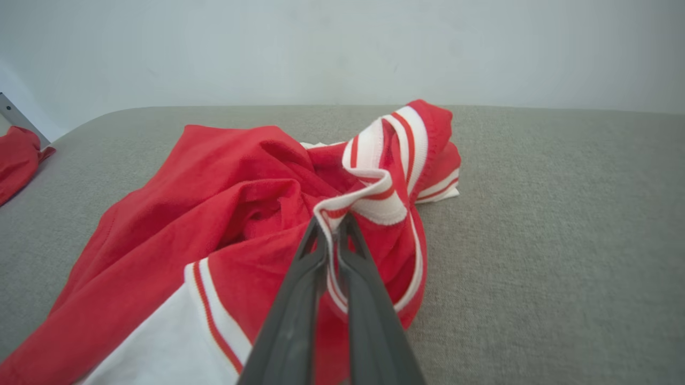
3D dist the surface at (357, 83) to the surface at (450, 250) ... 37.6 cm
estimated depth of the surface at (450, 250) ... 16.5 cm
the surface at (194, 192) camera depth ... 15.7 cm
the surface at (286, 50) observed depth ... 45.5 cm
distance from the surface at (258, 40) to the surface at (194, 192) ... 40.7 cm
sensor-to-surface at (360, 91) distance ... 46.9 cm
